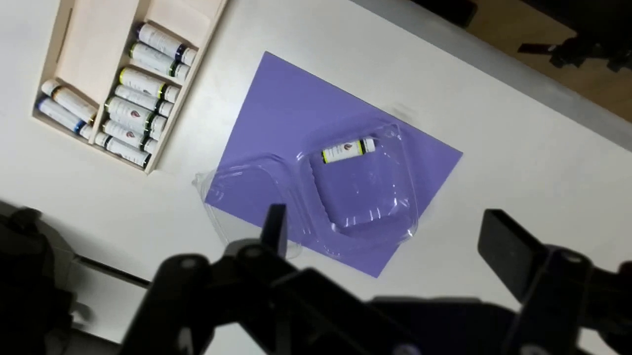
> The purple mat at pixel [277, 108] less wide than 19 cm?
no
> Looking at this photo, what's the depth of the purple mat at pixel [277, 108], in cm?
roughly 52.8 cm
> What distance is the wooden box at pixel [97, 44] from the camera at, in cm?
roughly 49.5 cm
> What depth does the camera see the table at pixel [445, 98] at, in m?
roughly 0.521 m
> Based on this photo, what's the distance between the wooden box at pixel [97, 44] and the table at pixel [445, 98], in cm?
roughly 49.0 cm
